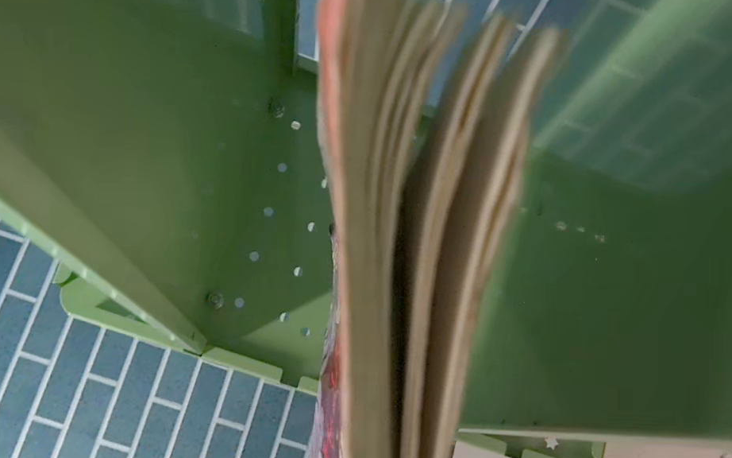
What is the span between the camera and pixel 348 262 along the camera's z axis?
0.063 m

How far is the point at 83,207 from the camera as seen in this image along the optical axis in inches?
5.46

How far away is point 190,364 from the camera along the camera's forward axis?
66.4 centimetres

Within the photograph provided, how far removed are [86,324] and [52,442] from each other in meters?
0.138

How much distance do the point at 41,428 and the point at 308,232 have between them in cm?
47.6

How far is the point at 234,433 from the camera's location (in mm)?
642

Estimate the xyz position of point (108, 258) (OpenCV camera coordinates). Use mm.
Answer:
(-75, 9, 159)

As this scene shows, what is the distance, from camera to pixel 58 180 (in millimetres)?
124

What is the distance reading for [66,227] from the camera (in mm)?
130

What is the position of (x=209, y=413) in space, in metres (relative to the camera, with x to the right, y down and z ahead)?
(-0.196, 0.218, 0.646)

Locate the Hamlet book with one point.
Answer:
(403, 346)

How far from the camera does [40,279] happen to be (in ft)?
2.207

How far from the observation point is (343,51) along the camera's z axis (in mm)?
68
